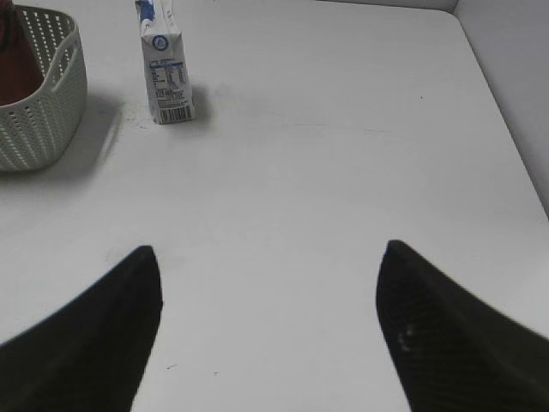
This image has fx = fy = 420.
Between pixel 58,255 and pixel 253,167, the greater distance from the camera belongs to pixel 253,167.
Measured from the camera, pixel 325,134 is 44 centimeters away.
Relative to the camera, pixel 147,73 sits at a depth of 39 centimeters.
From where the picture was taken, pixel 392,238 is about 36 centimeters away.
Pixel 45,222 is more remote from the camera than pixel 88,361 by 28 centimeters.
